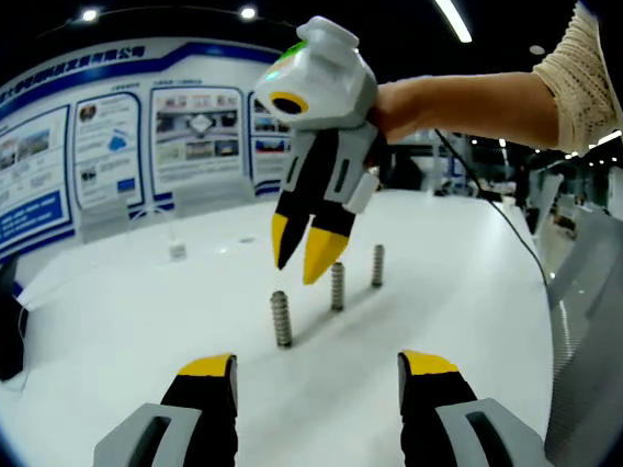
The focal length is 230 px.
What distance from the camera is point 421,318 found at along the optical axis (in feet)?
0.738

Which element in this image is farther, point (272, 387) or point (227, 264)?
point (227, 264)

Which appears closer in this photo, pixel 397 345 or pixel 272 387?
pixel 272 387

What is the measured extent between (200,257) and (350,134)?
1.302 feet

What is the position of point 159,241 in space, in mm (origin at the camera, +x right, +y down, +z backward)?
(-444, 18, -576)

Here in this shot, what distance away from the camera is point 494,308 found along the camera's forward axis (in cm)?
21.7

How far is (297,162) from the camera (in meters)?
0.198

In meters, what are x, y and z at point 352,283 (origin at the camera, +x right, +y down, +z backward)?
(0.058, 0.070, -0.317)

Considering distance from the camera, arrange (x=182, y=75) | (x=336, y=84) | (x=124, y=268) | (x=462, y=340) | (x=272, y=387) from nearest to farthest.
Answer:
(x=336, y=84) → (x=272, y=387) → (x=462, y=340) → (x=124, y=268) → (x=182, y=75)

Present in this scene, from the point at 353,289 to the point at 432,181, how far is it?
2110 mm

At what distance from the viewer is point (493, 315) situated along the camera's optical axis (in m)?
0.204

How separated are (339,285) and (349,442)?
0.535 ft

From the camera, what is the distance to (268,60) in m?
2.056

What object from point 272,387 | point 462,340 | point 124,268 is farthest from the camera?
point 124,268

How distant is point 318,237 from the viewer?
0.171 meters

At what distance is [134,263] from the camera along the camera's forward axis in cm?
41.1

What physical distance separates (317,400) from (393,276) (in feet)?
0.761

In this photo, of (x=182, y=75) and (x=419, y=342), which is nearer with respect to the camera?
(x=419, y=342)

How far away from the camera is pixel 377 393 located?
14.1cm

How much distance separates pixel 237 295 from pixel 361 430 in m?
0.232

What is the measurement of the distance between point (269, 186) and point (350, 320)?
91.55 inches

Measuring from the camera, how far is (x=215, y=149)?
1.966 meters

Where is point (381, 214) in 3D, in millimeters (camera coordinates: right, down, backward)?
(245, -69, -794)
